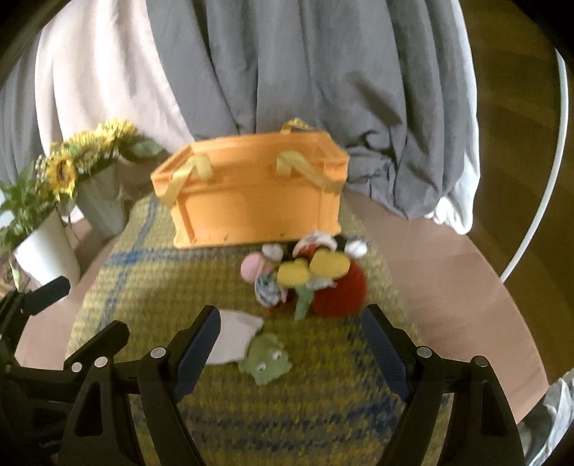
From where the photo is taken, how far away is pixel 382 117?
388 millimetres

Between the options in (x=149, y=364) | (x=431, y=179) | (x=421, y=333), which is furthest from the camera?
(x=431, y=179)

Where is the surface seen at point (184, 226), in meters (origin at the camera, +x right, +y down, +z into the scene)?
(-0.167, -0.032, 0.322)

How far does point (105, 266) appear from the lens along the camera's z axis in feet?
1.039

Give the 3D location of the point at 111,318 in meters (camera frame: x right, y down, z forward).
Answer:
(-0.263, 0.106, 0.234)

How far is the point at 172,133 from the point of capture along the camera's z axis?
1.486 feet

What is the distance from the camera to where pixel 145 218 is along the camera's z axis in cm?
43.0

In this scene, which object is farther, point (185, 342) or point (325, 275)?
point (325, 275)

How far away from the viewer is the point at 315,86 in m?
0.411

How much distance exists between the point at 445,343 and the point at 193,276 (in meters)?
0.362

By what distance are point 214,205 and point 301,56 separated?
1.118 feet

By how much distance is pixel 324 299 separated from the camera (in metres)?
0.226

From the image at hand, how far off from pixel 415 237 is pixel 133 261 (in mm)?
528

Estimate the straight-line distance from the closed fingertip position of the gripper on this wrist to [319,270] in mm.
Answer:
75

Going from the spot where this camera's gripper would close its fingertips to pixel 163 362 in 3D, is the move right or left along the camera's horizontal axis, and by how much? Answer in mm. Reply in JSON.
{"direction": "left", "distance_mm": 46}

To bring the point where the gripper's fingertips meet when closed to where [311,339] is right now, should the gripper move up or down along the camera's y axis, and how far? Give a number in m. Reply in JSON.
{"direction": "down", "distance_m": 0.067}

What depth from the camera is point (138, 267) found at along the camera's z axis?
1.040ft

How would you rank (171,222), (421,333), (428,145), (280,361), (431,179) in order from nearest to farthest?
1. (280,361)
2. (421,333)
3. (428,145)
4. (431,179)
5. (171,222)

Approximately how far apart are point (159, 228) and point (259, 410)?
0.389 m

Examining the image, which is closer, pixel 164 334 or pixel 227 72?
pixel 164 334

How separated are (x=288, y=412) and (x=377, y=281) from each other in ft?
0.677

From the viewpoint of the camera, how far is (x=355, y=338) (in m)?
0.228

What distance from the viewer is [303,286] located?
0.225 m

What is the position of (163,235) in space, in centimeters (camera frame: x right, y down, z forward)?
(-24.7, -2.3, 38.3)

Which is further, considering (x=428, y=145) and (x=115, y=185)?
(x=115, y=185)

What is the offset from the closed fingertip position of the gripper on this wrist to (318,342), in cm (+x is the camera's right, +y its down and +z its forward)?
(3.1, 6.9, 9.9)

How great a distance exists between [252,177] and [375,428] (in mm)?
327
